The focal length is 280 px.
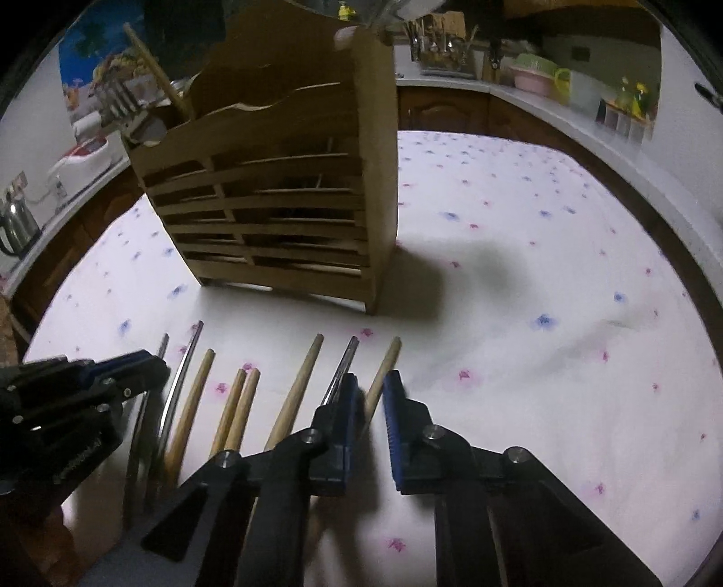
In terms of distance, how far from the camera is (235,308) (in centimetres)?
16.6

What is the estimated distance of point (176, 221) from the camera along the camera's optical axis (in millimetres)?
140

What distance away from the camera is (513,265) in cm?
17.0

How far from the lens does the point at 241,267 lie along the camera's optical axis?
0.157m

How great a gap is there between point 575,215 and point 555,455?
23.1 centimetres

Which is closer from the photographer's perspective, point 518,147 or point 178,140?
point 178,140

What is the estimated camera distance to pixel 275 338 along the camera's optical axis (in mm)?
150

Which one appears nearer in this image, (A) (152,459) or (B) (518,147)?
(A) (152,459)

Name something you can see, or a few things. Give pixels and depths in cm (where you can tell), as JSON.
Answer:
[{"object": "wooden utensil", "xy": [153, 67]}, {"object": "kettle", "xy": [15, 221]}, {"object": "kitchen counter", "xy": [542, 95]}, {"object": "metal chopstick", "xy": [340, 370]}, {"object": "cloth", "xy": [542, 271], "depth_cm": 16.4}]

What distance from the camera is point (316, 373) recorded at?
0.440 feet

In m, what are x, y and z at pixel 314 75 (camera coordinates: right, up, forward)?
(-0.028, 0.125, 0.106)

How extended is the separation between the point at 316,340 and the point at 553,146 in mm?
663

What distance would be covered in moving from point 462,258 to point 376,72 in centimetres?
12.9

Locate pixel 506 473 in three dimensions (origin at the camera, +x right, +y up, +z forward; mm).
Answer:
(39, -46, 61)

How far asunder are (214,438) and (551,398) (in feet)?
0.550

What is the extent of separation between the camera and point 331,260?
0.134 metres

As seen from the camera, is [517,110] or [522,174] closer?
[522,174]

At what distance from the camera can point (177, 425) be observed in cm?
11.6
